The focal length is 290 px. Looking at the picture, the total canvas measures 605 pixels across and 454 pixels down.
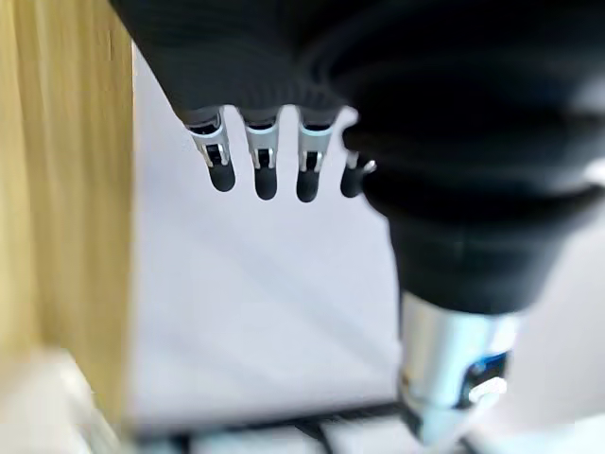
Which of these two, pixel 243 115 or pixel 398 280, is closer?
pixel 398 280

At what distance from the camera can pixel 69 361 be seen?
25.4 centimetres

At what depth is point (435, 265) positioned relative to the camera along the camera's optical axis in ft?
0.236

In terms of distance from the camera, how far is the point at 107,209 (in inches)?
9.08

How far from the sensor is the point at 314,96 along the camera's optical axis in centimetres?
6.4

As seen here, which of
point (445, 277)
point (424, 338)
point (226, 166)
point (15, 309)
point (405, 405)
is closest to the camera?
point (445, 277)

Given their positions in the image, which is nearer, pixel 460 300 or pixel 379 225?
pixel 460 300

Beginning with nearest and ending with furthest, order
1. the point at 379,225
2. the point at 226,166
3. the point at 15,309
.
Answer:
the point at 226,166
the point at 15,309
the point at 379,225

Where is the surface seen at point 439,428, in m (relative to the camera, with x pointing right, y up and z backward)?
(0.050, -0.070, -0.113)

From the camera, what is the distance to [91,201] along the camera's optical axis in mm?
224

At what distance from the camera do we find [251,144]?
170 millimetres

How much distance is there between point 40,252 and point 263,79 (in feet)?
0.835

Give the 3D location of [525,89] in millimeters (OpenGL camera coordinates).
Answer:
(27, 20, -37)

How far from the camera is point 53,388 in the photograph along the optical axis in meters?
0.254

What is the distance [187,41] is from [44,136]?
0.733 feet

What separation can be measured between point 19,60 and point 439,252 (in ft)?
0.917

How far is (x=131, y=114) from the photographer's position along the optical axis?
0.216 metres

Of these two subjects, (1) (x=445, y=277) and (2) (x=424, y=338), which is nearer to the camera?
(1) (x=445, y=277)

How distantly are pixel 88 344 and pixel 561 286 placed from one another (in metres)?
0.641

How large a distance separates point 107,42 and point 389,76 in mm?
228

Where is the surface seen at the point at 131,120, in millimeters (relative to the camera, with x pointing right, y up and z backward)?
(-131, 93, -218)

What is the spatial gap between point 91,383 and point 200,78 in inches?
12.34

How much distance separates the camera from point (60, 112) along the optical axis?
0.662ft
